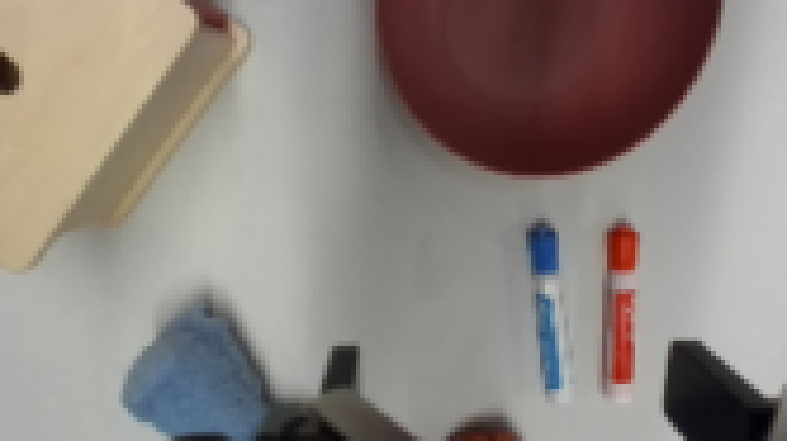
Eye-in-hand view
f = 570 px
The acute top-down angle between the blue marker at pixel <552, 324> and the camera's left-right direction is 79°.
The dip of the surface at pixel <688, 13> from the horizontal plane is 66°.
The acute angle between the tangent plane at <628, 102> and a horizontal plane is 62°.
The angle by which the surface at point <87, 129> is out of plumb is 89°.
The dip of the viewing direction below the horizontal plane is 81°.
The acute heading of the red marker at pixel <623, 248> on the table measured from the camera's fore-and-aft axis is 5°.
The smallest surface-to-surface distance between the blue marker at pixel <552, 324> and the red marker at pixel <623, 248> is 24 millimetres.
